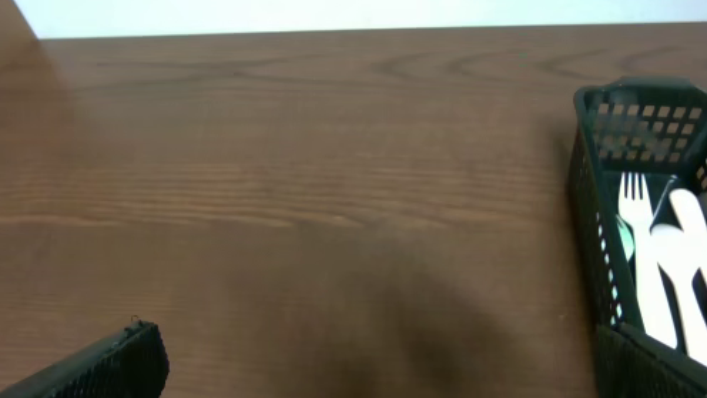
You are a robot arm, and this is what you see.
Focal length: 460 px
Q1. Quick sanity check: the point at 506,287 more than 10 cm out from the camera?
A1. Yes

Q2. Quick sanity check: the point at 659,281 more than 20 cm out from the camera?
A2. Yes

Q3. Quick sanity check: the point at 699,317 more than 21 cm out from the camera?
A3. Yes

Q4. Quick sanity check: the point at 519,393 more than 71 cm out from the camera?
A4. No

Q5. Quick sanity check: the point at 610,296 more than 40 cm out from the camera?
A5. No

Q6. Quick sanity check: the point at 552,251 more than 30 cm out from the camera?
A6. Yes

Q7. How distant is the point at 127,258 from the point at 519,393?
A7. 32.5 cm

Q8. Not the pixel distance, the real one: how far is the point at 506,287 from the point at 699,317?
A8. 12.9 cm

